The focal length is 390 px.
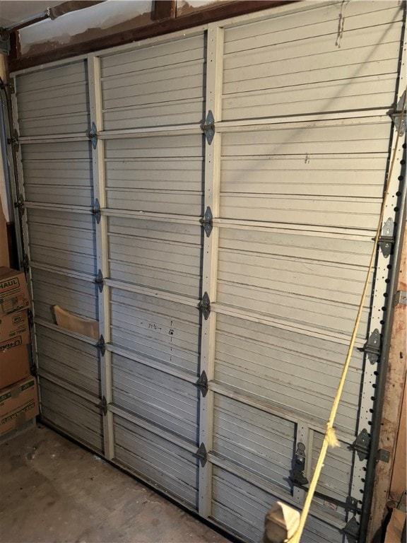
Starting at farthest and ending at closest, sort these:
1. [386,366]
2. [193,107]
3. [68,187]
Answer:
[68,187], [193,107], [386,366]

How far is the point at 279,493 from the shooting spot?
2574mm

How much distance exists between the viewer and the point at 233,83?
2342 mm

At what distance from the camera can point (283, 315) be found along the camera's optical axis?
7.89 ft

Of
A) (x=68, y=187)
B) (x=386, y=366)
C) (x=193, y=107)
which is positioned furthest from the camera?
(x=68, y=187)

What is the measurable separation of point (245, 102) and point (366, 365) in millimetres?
1668

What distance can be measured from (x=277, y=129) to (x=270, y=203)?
0.42 metres

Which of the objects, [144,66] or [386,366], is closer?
[386,366]

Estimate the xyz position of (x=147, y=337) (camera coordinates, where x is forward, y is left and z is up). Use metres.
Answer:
(3.09, 0.44, -0.52)

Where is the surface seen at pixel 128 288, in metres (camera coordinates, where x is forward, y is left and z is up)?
(3.08, 0.59, -0.13)

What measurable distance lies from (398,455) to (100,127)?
2.96 metres

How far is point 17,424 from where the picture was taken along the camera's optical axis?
12.5 feet

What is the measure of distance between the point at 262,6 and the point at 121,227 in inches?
68.6

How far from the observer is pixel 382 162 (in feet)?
6.51

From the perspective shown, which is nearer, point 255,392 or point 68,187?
point 255,392

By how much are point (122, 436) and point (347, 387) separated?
2.11 m

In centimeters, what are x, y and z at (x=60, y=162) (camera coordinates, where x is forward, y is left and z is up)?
(334, 122, 93)

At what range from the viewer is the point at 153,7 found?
8.29ft

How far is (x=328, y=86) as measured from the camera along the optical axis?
2.05m

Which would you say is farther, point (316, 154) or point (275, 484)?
point (275, 484)

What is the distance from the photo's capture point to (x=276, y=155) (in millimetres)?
2268

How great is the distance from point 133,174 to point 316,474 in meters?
2.33

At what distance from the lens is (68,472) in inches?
136
